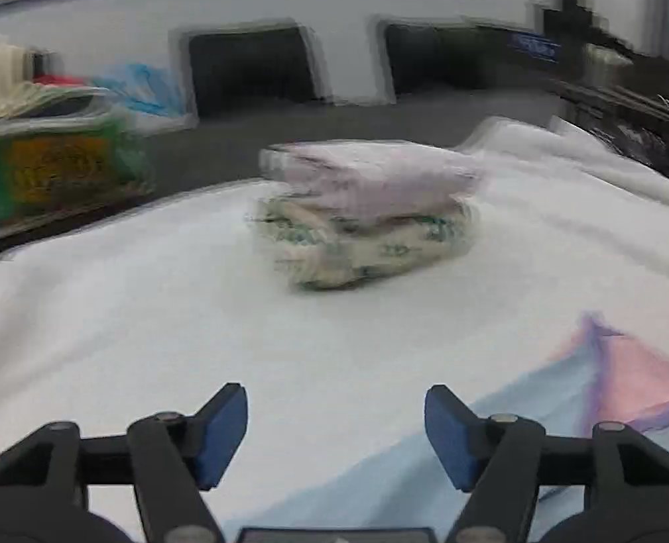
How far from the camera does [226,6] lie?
2.27 meters

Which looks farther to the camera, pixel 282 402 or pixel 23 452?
pixel 282 402

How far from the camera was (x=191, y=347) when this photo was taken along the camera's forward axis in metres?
0.35

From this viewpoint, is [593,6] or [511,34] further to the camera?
[593,6]

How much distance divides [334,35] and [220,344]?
8.860 ft

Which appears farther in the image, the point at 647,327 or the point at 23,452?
the point at 647,327

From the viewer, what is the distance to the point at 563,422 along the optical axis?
11.18 inches

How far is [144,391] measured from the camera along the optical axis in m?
0.31

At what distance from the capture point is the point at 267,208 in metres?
0.45

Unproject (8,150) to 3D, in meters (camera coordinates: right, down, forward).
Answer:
(-0.393, -0.148, 0.491)

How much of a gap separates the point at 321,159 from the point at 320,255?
80 mm

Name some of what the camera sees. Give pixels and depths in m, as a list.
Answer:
- blanket (71, 330): 0.357 m
- garment (643, 381): 0.311 m

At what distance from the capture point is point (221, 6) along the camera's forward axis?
2.25m

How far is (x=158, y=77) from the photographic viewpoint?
2.202 ft

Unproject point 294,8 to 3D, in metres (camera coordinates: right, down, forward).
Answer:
(-0.221, -1.458, 2.454)

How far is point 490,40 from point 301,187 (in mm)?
3070

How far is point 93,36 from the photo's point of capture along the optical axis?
2.00 metres

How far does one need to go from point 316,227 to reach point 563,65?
276.5 cm
